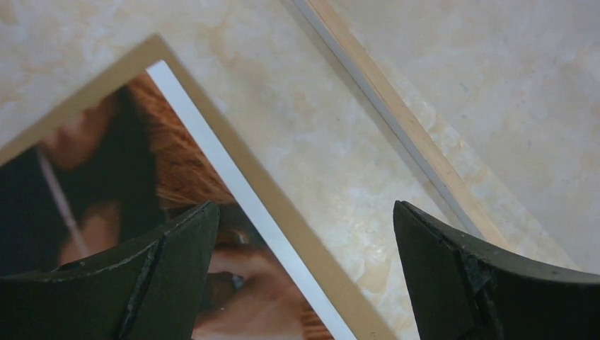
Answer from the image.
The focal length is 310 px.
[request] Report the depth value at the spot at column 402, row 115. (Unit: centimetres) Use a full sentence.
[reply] The spot at column 402, row 115 is at a depth of 27.0 cm.
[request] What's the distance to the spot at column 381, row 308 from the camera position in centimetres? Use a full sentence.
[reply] The spot at column 381, row 308 has a depth from the camera of 27.9 cm.
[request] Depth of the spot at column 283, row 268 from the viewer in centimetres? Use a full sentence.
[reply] The depth of the spot at column 283, row 268 is 26.5 cm.
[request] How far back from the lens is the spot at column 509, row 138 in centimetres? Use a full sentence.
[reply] From where the picture was taken, the spot at column 509, row 138 is about 28.0 cm away.
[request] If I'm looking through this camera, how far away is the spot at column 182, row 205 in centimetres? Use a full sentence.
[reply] The depth at the spot at column 182, row 205 is 25.6 cm.
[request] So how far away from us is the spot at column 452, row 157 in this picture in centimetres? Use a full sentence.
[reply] In camera coordinates, the spot at column 452, row 157 has a depth of 27.6 cm.
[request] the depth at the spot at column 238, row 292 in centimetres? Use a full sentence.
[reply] Seen from the camera, the spot at column 238, row 292 lies at a depth of 26.4 cm.
